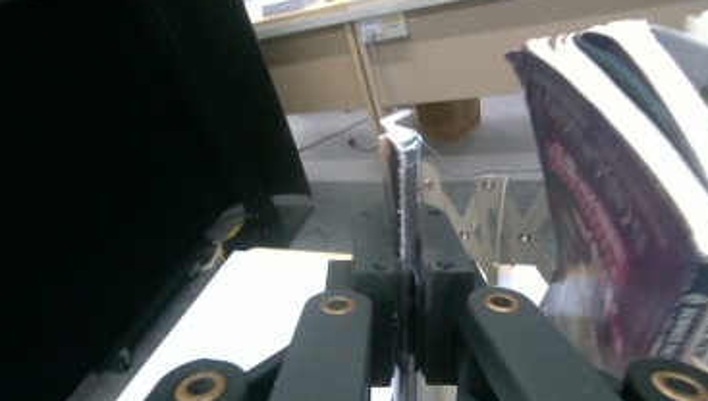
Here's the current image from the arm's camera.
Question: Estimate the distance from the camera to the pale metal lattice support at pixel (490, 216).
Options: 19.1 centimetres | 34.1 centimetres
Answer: 34.1 centimetres

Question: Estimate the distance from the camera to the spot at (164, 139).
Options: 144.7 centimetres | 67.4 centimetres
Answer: 144.7 centimetres

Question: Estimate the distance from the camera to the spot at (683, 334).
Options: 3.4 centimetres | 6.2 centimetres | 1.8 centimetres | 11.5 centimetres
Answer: 11.5 centimetres

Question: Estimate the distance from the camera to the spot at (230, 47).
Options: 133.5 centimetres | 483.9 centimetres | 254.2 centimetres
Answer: 133.5 centimetres

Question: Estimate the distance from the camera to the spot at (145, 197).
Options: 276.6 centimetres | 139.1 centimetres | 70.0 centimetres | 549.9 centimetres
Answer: 139.1 centimetres

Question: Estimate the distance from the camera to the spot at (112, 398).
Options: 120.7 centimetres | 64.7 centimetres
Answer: 120.7 centimetres

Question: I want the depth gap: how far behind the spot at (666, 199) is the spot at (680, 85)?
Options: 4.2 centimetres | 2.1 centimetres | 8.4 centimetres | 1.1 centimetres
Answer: 4.2 centimetres

